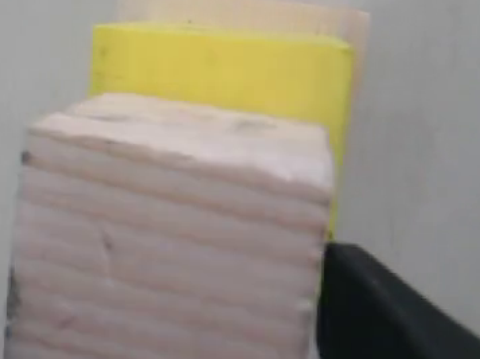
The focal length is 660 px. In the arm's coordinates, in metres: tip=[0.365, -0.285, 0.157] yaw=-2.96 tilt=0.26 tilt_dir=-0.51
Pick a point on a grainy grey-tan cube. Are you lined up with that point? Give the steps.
Grainy grey-tan cube: at (166, 280)
Where the gripper would land: (164, 290)
Offset right in the image ≈ 0.003 m
Offset up in the image ≈ 0.011 m
Image right, in the arm's axes = (cos(yaw), sin(yaw)) = (cos(-2.96), sin(-2.96)) = (-0.984, -0.181)
Image up, in the arm's axes = (-sin(yaw), cos(yaw)) = (0.181, -0.984)
Move = offset right × image right + offset up × image up = 0.003 × (-0.984, -0.181) + 0.011 × (0.181, -0.984) = (-0.001, -0.011) m
Goal = tip + move = (0.365, -0.285) + (-0.001, -0.011) = (0.364, -0.296) m
Distance to move = √((-0.001)² + (-0.011)²) = 0.011 m
Lined up (within 0.02 m)? 0.011 < 0.02, so yes
